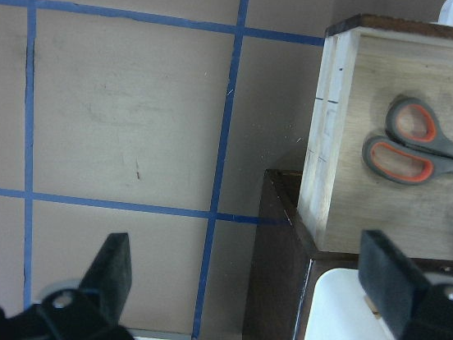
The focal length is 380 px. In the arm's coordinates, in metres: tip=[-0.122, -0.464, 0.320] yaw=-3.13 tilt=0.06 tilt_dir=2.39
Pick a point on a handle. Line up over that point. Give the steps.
Handle: pixel (450, 7)
Where the gripper would land: (220, 109)
Gap right in the picture: about 0.179 m
Gap up in the picture: about 0.103 m
Picture right, in the arm's axes = (cos(yaw), sin(yaw)) = (cos(-3.13), sin(-3.13)) = (-1.000, -0.012)
Picture up, in the arm's axes = (-sin(yaw), cos(yaw)) = (0.012, -1.000)
Move = gap right * picture right + gap up * picture up = 0.179 * (-1.000, -0.012) + 0.103 * (0.012, -1.000) = (-0.178, -0.105) m
Target = tip + move = (-0.122, -0.464) + (-0.178, -0.105) = (-0.300, -0.569) m
Distance to move = sqrt((-0.178)^2 + (-0.105)^2) = 0.207 m
Lined up to begin with (within 0.02 m)? 0.207 >= 0.02, so no
